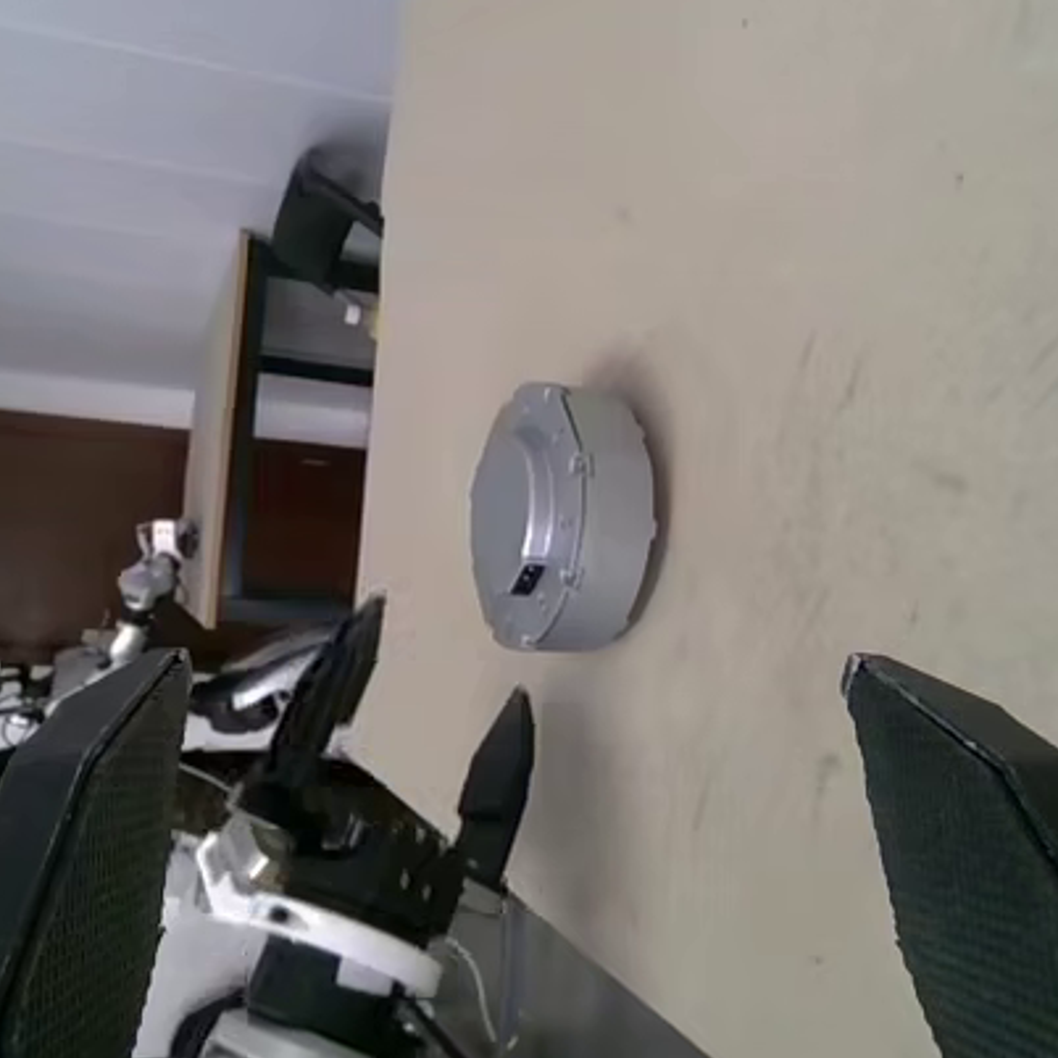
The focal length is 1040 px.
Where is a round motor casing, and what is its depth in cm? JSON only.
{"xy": [564, 482], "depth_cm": 31.7}
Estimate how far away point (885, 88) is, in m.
0.236
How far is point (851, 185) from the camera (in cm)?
24.5
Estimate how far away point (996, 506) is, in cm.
19.8
